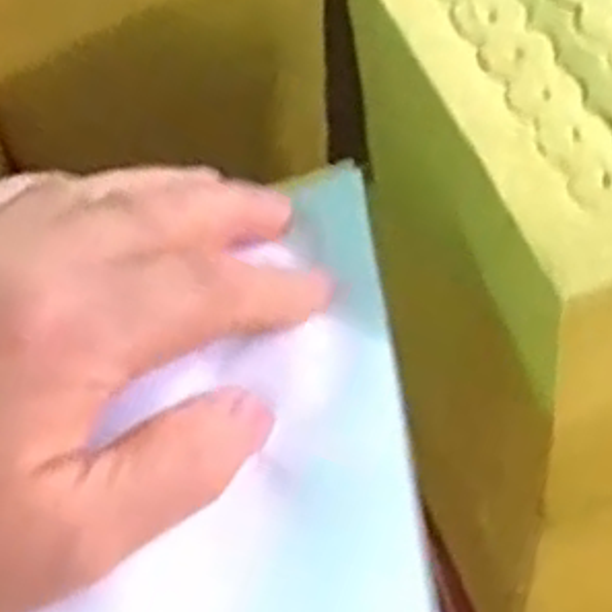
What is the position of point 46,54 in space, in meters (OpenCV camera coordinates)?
(-0.085, -0.082, 0.405)

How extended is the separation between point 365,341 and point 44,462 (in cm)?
9.1

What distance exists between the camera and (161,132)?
1.443ft

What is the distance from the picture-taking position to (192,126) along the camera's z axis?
43.9 centimetres

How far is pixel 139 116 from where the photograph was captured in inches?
17.07

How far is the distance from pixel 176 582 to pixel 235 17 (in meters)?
0.214

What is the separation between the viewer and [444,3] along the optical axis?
1.146ft

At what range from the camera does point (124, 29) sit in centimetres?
40.3

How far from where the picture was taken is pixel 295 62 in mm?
416

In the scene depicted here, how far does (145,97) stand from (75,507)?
8.72 inches

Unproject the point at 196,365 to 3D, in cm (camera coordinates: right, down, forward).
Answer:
(-2.7, 1.5, 29.1)

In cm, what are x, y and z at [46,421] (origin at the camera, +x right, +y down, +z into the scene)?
(-5.3, 2.4, 23.9)

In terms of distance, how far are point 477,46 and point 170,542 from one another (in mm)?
168

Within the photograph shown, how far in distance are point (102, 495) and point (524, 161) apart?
0.142 m

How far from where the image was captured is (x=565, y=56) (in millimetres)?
331

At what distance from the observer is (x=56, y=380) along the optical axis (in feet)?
0.796

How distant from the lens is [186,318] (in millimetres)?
267

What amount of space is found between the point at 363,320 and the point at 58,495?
0.097 meters
